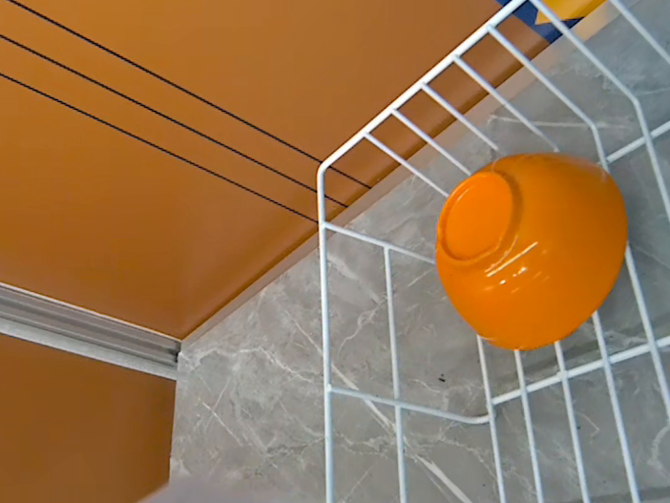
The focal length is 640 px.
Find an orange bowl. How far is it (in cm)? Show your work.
Pixel: (533, 218)
Opposite edges: (531, 155), (531, 348)
Apparent size = 348 − 155 = 193 px
True size ≈ 10.4 cm
Distance from the camera = focal length × true size / apparent size = 640 × 10.4 / 193 = 34.5 cm
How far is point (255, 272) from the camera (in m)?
0.781
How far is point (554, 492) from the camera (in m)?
0.371
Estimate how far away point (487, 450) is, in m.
0.419
